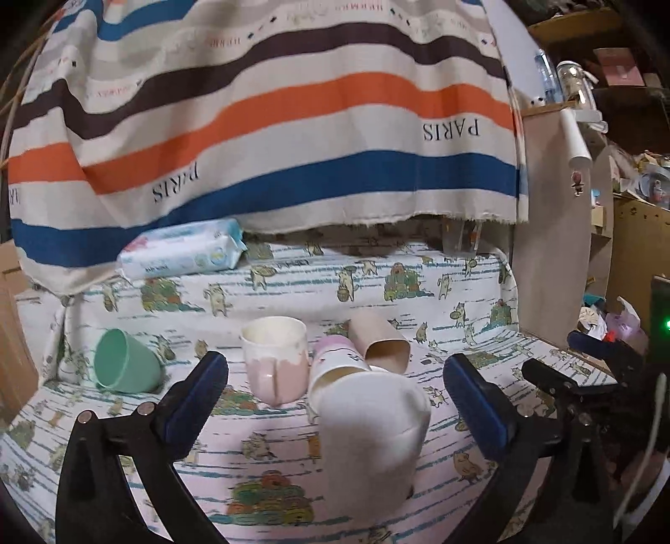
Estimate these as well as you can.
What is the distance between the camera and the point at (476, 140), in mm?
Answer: 342 mm
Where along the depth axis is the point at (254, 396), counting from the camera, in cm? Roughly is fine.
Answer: 31 cm
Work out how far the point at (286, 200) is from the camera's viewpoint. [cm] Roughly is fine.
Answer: 40 cm
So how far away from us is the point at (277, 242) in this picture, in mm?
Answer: 483 mm
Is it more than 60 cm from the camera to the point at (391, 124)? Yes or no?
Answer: No
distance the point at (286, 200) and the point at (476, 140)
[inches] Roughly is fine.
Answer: 13 in
